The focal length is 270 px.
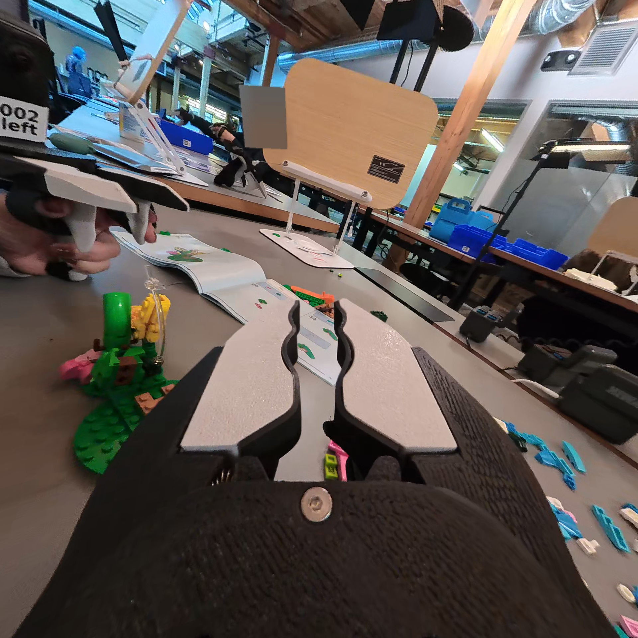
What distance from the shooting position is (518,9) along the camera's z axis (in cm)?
211.8

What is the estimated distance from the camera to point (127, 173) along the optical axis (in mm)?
231

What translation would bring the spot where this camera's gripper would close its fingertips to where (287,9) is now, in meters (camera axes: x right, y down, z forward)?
(-0.571, -5.631, 4.727)

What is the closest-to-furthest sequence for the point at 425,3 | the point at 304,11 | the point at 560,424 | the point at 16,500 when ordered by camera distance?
the point at 16,500 < the point at 560,424 < the point at 425,3 < the point at 304,11

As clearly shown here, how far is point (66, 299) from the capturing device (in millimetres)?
244

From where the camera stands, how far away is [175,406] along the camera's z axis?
0.241 feet

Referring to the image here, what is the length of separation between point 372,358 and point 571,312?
1.759 meters

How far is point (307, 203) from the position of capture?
374.7cm

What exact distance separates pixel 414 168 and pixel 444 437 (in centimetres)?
62.8

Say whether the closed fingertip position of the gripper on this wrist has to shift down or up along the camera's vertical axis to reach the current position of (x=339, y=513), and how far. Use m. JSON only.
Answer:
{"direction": "down", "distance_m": 0.044}

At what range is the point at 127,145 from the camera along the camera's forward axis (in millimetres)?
895

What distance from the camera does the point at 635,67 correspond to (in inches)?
98.37

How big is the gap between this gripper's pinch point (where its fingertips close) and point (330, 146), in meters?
0.576

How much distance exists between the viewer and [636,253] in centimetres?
113.6

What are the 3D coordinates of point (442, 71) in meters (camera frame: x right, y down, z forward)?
(1.714, -3.426, 3.707)

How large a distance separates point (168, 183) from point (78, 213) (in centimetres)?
50.0

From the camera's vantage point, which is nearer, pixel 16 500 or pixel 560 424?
pixel 16 500

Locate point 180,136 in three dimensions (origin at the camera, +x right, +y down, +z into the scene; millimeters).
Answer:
(-796, -1053, 1543)

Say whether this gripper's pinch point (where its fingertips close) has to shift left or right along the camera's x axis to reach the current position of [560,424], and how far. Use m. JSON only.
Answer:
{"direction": "right", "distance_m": 0.311}

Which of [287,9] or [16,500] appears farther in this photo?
[287,9]

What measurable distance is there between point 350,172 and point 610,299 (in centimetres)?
135.5

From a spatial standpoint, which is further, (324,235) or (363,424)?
(324,235)

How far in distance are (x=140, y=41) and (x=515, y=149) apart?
409.1 centimetres

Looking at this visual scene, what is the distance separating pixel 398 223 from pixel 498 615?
2.580 m

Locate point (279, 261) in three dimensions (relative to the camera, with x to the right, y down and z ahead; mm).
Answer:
(-78, -115, 533)

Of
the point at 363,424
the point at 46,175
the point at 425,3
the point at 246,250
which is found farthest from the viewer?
the point at 425,3

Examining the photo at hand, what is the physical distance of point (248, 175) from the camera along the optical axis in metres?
0.836
